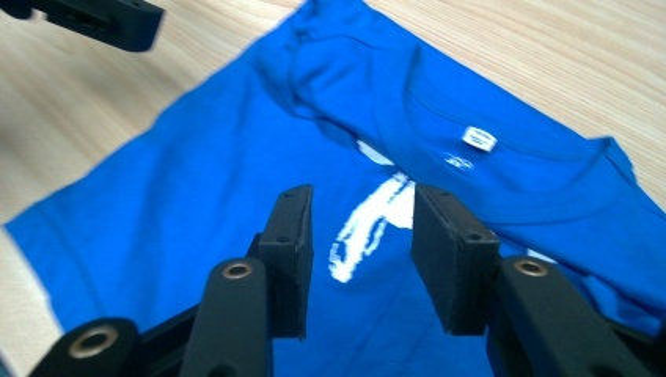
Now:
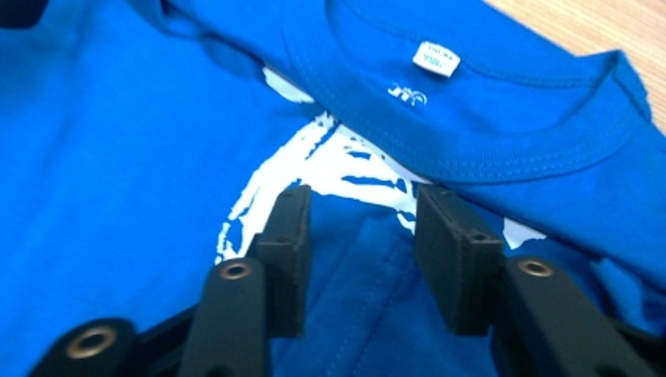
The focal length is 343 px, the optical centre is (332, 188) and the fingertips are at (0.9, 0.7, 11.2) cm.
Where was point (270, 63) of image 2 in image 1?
[363, 136]
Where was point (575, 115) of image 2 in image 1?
[578, 182]
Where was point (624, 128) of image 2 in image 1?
[614, 195]
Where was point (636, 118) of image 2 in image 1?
[623, 184]
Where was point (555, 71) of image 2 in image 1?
[565, 148]
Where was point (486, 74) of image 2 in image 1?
[515, 149]
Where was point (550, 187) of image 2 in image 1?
[559, 229]
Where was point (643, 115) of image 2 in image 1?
[629, 182]
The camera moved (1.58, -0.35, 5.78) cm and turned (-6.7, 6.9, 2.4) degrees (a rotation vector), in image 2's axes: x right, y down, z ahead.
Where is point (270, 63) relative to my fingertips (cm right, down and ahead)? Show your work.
In image 1: (363, 136)
Lens distortion: small
Without the rotation = (363, 136) rotated by (6.7, -6.9, -2.4) degrees = (319, 94)
Parallax in x = 319 - 270 = 49 px
Pixels from centre = 319 - 332 = -13 px
Depth = (focal length × move right - pixels from centre × move ahead) / parallax = (343 × 1.58 - (-13) × 5.78) / 49 = (541.94 - (-75.14)) / 49 = 617.08 / 49 = 12.6 cm
Right of the camera = (x - centre x) × depth / focal length = (270 - 332) × 12.6 / 343 = -2.3 cm
Down from the camera = (y - centre y) × depth / focal length = (63 - 188) × 12.6 / 343 = -4.6 cm
Offset = (right, down, depth) - fingertips = (-2.3, -4.6, 12.6) - (0.9, 0.7, 11.2) = (-3.2, -5.3, 1.4) cm
Would the fingertips close on that exact spot? no
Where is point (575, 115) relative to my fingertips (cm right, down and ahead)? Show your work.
In image 1: (578, 182)
Lens distortion: small
Without the rotation = (578, 182) rotated by (6.7, -6.9, -2.4) degrees = (521, 135)
Parallax in x = 521 - 575 = -54 px
Pixels from centre = 521 - 332 = 189 px
Depth = (focal length × move right - pixels from centre × move ahead) / parallax = (343 × 1.58 - 189 × 5.78) / (-54) = (541.94 - 1092.42) / (-54) = -550.48 / (-54) = 10.2 cm
Right of the camera ≈ 7.4 cm
Down from the camera ≈ -2.2 cm
Offset = (right, down, depth) - fingertips = (7.4, -2.2, 10.2) - (0.9, 0.7, 11.2) = (6.5, -2.9, -1.0) cm
Would the fingertips close on that exact spot? no
